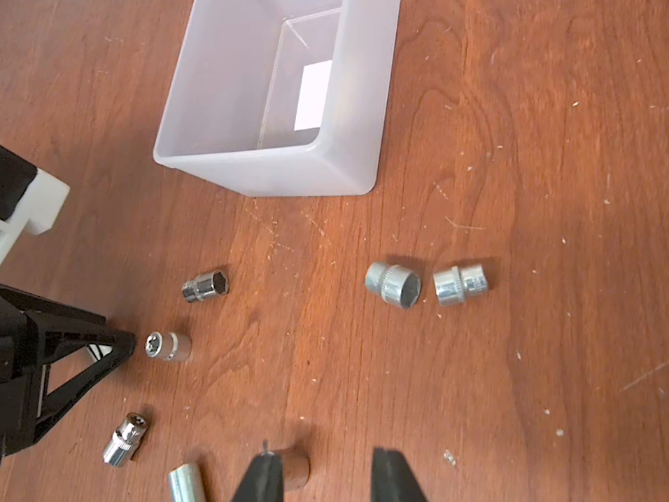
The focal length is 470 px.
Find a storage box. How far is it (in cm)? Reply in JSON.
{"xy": [280, 85], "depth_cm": 32.6}
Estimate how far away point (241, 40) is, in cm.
31.1
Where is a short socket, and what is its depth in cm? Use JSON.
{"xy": [392, 281], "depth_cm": 22.5}
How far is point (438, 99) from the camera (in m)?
0.26
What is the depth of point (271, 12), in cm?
33.4
